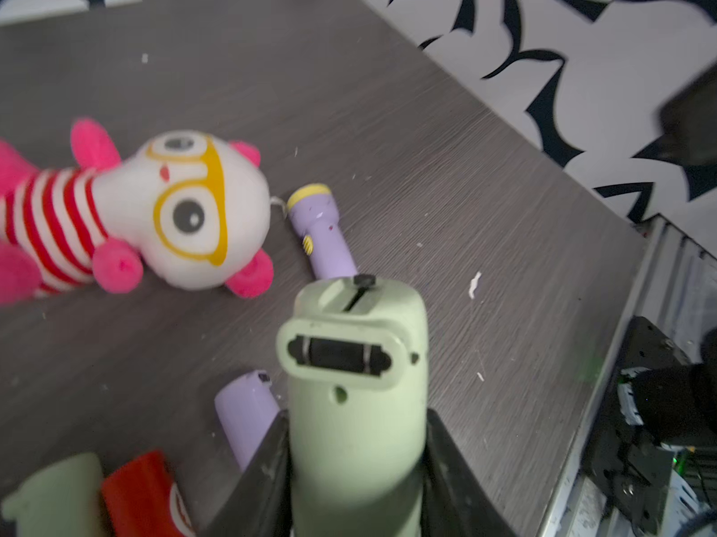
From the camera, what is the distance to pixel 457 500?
0.063m

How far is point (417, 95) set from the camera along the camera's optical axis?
0.462 meters

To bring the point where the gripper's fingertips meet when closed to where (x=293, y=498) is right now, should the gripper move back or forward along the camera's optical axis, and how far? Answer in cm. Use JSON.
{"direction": "back", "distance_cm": 2.0}

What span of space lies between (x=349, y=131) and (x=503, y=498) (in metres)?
0.391

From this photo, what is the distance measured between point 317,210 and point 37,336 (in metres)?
0.226

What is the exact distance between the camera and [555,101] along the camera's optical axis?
495 millimetres

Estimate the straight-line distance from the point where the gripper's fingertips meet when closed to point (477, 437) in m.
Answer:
0.221

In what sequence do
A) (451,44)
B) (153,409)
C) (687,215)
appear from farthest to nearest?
1. (451,44)
2. (687,215)
3. (153,409)

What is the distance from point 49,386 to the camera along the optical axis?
20.4cm

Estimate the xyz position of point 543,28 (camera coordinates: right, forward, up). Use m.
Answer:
(0.281, 0.453, 0.344)

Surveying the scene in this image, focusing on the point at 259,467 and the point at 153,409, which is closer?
the point at 259,467

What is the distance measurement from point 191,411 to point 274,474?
191mm

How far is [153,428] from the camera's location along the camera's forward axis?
211 millimetres

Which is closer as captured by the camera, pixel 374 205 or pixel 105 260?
pixel 105 260

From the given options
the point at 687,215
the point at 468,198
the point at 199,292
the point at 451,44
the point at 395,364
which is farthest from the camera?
the point at 451,44

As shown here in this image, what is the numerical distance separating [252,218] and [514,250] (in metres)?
0.311

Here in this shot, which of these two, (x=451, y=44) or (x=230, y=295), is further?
(x=451, y=44)

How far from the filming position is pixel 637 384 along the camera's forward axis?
0.303 metres

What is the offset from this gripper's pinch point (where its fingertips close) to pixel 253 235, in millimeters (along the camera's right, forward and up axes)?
(-79, 134, 72)

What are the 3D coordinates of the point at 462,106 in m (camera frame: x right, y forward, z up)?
(0.167, 0.482, 0.246)

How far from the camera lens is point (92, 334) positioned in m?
0.223

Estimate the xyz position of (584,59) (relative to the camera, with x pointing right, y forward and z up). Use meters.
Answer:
(0.335, 0.444, 0.291)

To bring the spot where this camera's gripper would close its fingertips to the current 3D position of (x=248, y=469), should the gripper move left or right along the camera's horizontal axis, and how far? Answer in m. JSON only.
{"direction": "left", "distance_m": 0.022}

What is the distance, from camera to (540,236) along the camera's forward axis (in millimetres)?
399

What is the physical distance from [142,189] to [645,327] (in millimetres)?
520

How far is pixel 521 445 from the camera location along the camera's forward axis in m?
0.277

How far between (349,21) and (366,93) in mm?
179
